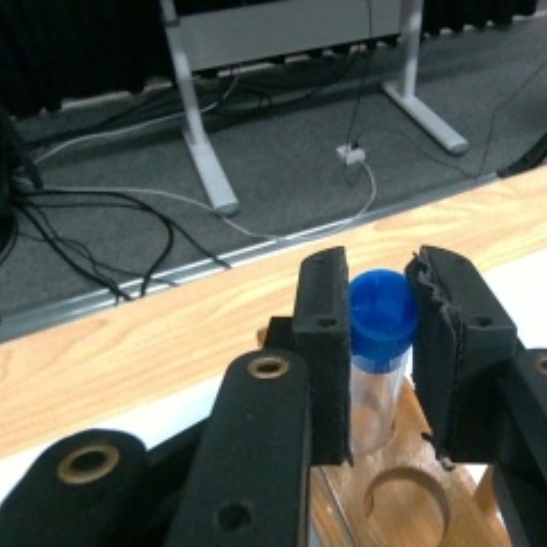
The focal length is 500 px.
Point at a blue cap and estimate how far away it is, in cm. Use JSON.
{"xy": [384, 313], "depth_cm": 9.6}
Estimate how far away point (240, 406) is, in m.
0.06
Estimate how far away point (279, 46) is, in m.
1.53
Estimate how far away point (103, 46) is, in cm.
172.2
